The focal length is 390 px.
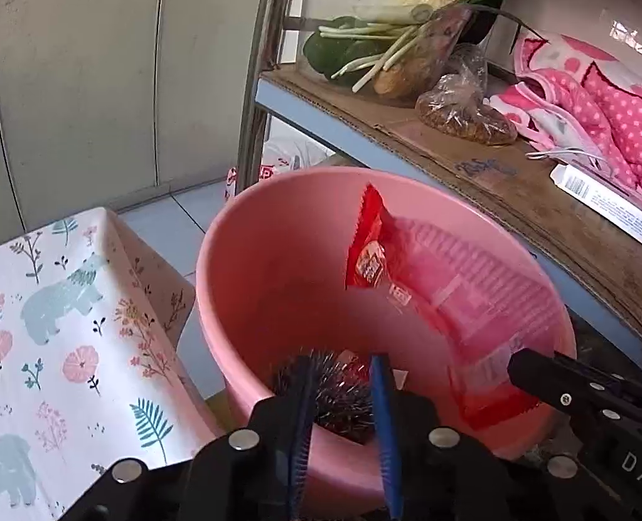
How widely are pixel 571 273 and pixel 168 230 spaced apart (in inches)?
36.79

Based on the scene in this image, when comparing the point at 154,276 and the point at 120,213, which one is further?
the point at 120,213

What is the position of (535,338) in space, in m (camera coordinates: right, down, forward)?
(0.141, 0.051, 0.223)

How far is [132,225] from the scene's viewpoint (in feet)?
3.143

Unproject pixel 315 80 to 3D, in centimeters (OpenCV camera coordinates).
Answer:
(-0.9, -22.0, 43.6)

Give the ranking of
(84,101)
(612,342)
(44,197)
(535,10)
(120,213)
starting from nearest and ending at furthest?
(612,342) → (535,10) → (84,101) → (44,197) → (120,213)

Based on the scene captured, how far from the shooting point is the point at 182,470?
0.242 feet

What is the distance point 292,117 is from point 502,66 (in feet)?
1.342

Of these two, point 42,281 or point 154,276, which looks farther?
point 154,276

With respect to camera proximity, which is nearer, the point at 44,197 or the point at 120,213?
the point at 44,197

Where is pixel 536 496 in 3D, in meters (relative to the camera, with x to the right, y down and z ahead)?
(0.044, 0.048, 0.059)

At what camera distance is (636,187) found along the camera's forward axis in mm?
402

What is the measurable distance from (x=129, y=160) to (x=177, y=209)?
0.206 metres

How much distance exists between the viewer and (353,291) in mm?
344

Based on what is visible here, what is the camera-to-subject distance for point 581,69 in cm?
42.1

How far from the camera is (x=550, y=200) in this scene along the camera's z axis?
0.315 m

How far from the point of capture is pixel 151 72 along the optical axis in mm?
781

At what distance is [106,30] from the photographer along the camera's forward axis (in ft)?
2.075

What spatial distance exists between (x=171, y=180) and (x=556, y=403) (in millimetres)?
1076

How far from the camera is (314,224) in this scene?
0.293m

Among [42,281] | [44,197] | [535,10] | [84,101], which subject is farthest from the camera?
[44,197]

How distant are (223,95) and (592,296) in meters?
0.985

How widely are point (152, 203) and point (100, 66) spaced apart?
1.452 ft
